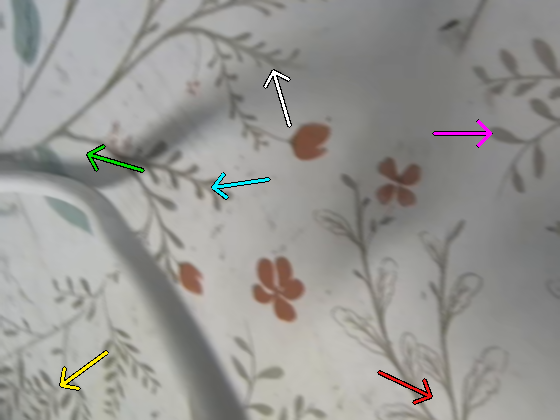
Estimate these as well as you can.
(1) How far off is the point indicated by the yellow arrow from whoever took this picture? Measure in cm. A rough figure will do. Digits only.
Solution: 20
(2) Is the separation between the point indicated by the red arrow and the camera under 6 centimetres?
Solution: Nope
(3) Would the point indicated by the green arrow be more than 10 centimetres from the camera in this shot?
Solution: Yep
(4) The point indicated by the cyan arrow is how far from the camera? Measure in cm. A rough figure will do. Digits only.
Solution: 15
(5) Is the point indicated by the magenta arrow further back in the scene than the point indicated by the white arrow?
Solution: Nope
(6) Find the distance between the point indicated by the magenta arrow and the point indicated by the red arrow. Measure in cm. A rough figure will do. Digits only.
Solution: 6
